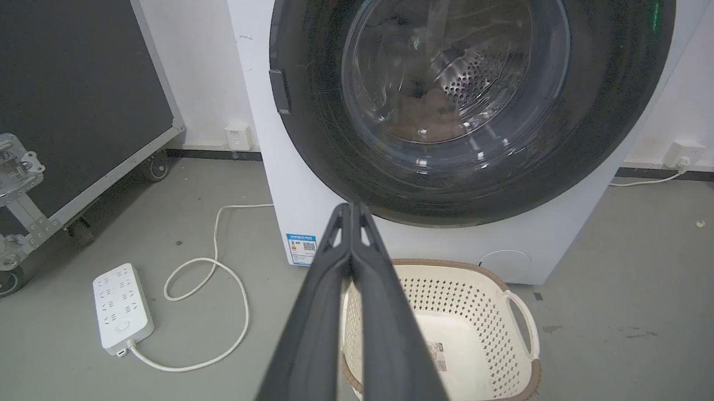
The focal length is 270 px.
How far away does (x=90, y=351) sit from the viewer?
0.560 metres

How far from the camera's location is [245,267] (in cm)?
73.2

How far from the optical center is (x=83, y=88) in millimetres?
710

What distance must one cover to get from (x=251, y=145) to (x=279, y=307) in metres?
0.744

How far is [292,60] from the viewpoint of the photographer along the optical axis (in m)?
0.373

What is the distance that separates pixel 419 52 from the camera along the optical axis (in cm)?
40.2

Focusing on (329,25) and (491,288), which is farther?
(491,288)

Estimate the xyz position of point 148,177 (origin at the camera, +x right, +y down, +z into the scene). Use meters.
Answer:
(-0.836, -0.067, 1.070)

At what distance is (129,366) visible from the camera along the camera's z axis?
53.5 centimetres

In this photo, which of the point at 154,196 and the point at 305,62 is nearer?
the point at 305,62

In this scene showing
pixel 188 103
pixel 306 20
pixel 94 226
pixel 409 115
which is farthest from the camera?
pixel 188 103

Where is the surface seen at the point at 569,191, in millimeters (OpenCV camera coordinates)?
(375, -4, 469)

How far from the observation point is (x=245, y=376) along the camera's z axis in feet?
1.704

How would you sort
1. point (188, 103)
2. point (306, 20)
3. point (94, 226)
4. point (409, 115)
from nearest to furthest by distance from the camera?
point (306, 20) < point (409, 115) < point (94, 226) < point (188, 103)

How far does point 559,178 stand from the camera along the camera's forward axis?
0.402 m

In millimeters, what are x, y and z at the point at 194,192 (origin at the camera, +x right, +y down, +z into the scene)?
(-615, -6, 1028)

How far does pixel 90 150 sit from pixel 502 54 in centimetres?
104.4

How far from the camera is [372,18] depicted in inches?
14.53

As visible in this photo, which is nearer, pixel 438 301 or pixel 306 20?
pixel 306 20

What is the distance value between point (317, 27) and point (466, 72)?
0.750ft

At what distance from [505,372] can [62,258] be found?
3.921 ft

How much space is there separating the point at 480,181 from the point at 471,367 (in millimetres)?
366

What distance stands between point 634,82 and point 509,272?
1.421 ft
